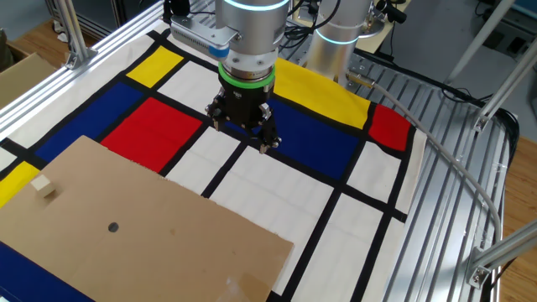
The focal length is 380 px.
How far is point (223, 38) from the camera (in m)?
0.518
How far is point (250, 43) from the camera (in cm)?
50.5
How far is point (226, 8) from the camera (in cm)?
48.0
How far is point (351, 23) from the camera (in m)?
0.970
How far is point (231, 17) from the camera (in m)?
0.483
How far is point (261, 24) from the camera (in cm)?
48.7
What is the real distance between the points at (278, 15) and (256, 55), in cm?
6.3
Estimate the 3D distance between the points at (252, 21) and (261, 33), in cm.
2.2
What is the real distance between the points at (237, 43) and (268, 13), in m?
0.058
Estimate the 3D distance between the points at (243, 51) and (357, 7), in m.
0.535
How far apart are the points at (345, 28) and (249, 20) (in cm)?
57.1
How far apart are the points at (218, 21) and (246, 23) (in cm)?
5.0
